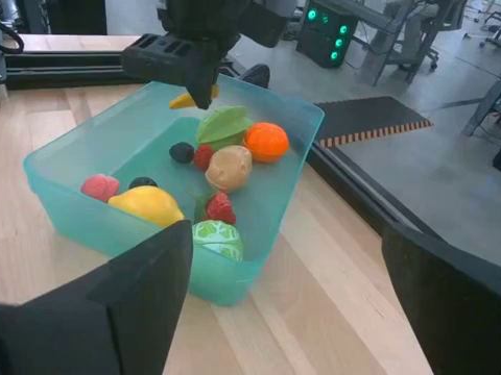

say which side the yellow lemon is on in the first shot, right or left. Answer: left
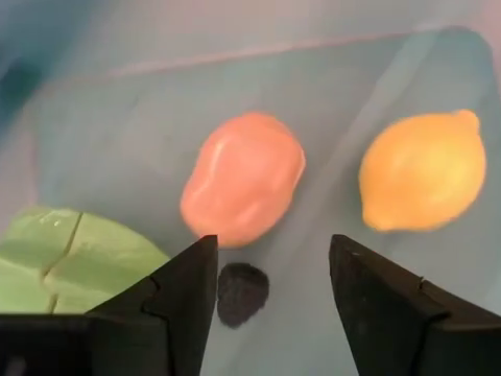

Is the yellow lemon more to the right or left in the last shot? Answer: right
